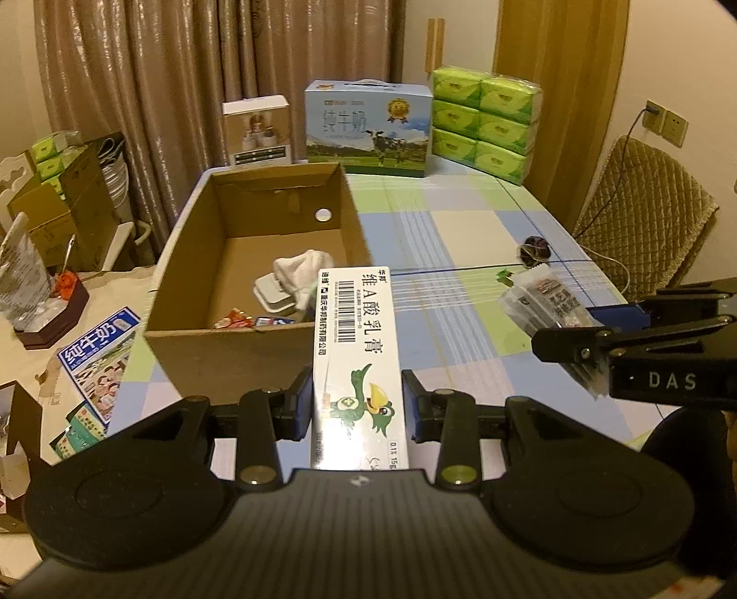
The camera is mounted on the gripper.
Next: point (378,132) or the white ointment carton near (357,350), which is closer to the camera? white ointment carton near (357,350)
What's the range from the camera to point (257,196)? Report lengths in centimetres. 52.9
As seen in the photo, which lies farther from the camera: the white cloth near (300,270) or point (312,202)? point (312,202)
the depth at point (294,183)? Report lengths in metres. 0.522
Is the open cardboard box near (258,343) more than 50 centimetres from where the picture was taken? No.
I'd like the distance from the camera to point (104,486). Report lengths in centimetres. 4.5
